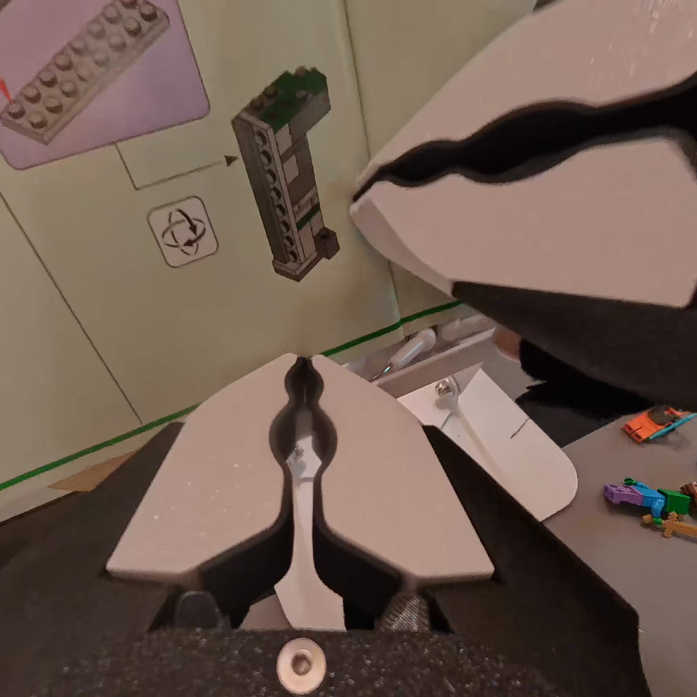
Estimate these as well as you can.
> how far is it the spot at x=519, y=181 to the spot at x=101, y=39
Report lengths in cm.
~9.0 cm
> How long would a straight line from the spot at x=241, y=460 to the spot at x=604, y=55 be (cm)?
~10.2 cm
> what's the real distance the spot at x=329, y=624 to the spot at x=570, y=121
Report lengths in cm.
~26.8 cm
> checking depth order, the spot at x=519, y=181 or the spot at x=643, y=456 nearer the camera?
The spot at x=519, y=181
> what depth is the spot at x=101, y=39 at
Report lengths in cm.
~8.5 cm
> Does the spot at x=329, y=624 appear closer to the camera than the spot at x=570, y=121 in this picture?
No
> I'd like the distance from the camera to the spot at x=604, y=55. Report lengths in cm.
~8.4 cm
